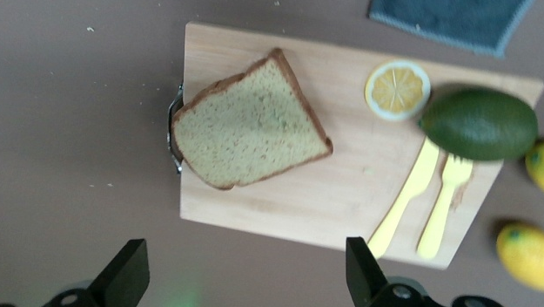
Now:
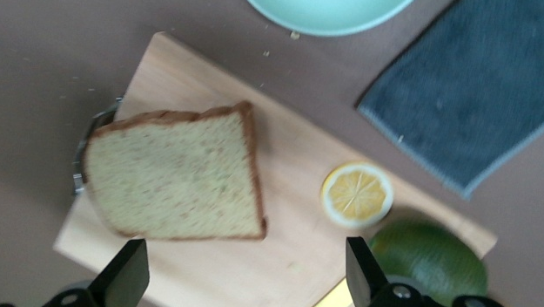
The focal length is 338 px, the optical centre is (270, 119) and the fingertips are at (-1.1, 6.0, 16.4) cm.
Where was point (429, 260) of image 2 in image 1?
[472, 116]
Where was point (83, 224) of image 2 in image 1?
[193, 192]
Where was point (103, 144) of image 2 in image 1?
[182, 124]
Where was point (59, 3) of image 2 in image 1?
[110, 33]
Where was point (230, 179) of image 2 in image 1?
[287, 115]
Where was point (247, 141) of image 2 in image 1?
[288, 79]
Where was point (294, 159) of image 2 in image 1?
[332, 79]
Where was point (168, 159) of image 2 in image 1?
[233, 117]
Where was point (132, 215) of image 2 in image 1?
[225, 171]
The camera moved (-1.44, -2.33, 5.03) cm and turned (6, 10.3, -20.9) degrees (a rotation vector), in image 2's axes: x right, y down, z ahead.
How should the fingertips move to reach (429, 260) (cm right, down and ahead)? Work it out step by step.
In image 1: (472, 116)
Lens distortion: small
With the camera's turn undone = (472, 116) rotated by (-6, -10.3, 20.9) degrees = (383, 207)
Parallax in y = 207 - 260 = -53 px
Pixels from centre = 207 - 119 = 88 px
Depth = (focal length * move down - pixels from centre * move ahead) / parallax = (338 * (-2.33) - 88 * 5.03) / (-53) = (-787.54 - 442.64) / (-53) = -1230.18 / (-53) = 23.2 cm
Right of the camera ~ 11.1 cm
Down from the camera ~ 9.7 cm
Offset = (right, down, depth) - fingertips = (11.1, 9.7, 23.2) - (-1.1, 6.0, 16.4) = (12.2, 3.7, 6.8) cm
Would closing now pinch that exact spot? no
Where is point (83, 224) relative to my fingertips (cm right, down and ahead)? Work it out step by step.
In image 1: (193, 192)
Lens distortion: small
With the camera's turn undone = (193, 192) rotated by (-6, -10.3, 20.9) degrees = (94, 188)
Parallax in y = 188 - 224 = -36 px
Pixels from centre = 188 - 119 = 69 px
Depth = (focal length * move down - pixels from centre * move ahead) / parallax = (338 * (-2.33) - 69 * 5.03) / (-36) = (-787.54 - 347.07) / (-36) = -1134.61 / (-36) = 31.5 cm
Right of the camera ~ -17.6 cm
Down from the camera ~ 9.8 cm
Offset = (right, down, depth) - fingertips = (-17.6, 9.8, 31.5) - (-1.1, 6.0, 16.4) = (-16.5, 3.8, 15.1) cm
Would closing now pinch that exact spot? no
